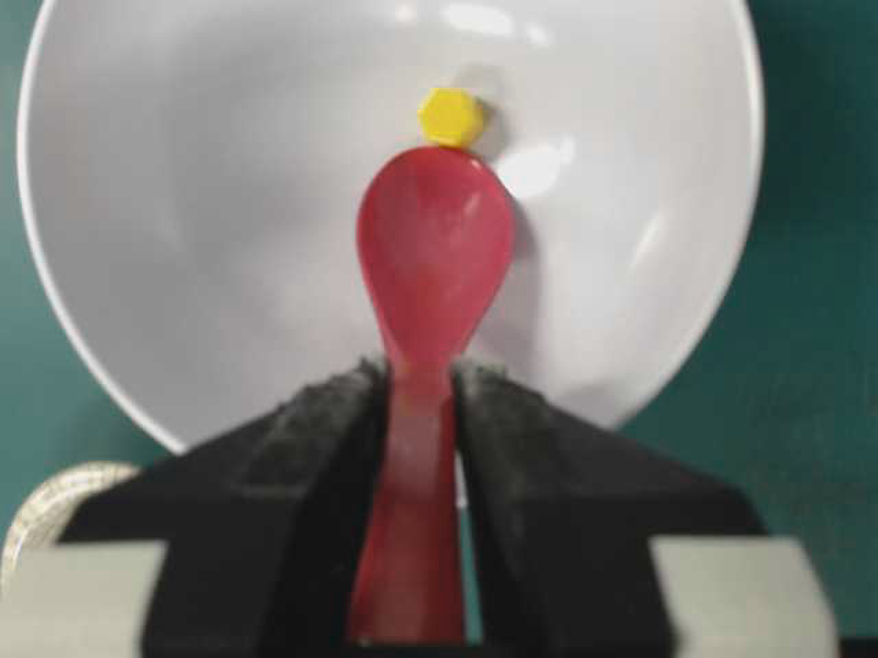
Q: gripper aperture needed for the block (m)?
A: 0.018 metres wide.
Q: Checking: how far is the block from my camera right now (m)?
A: About 0.226 metres from the camera.
